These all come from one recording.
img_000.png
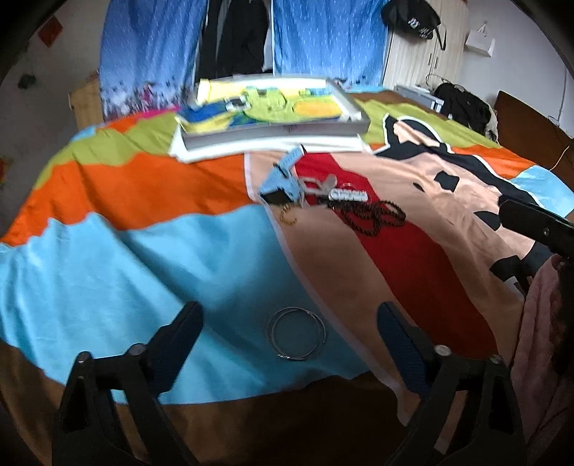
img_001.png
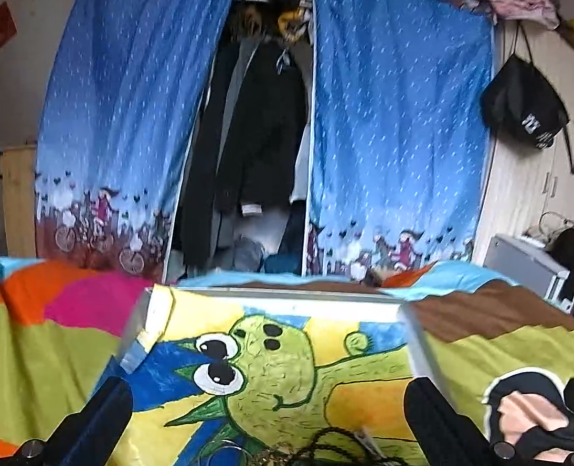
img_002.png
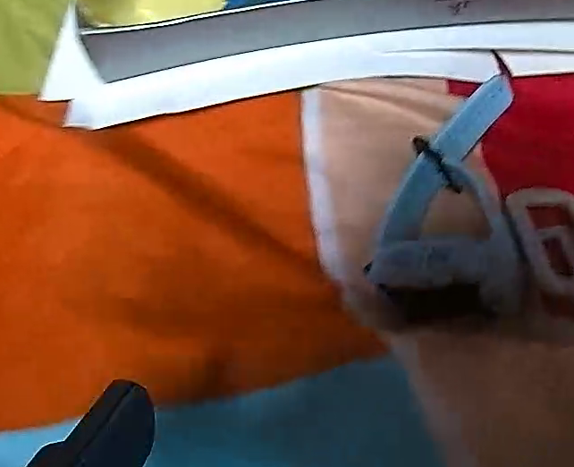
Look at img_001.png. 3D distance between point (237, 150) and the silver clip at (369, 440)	36in
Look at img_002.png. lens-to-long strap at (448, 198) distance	9in
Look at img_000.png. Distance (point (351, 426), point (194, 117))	21in
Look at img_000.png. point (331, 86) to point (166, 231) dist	21in
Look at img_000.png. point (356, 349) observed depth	6in
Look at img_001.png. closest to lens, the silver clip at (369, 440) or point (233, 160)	the silver clip at (369, 440)
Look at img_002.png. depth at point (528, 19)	10in
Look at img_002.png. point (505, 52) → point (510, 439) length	8in
